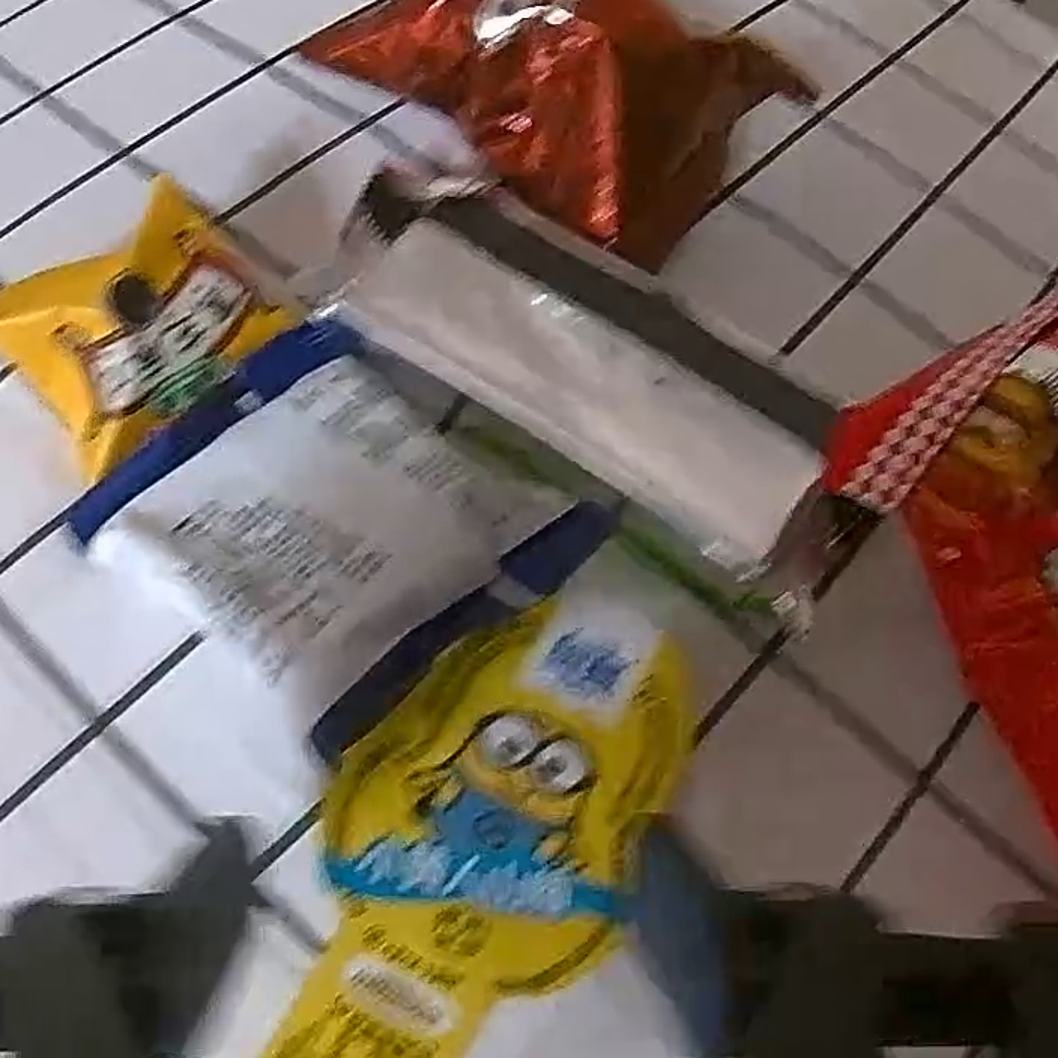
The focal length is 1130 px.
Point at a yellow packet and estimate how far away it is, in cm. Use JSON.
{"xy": [134, 334], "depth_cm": 20.2}
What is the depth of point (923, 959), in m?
0.087
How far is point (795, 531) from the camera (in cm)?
19.5
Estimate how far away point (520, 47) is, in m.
0.223
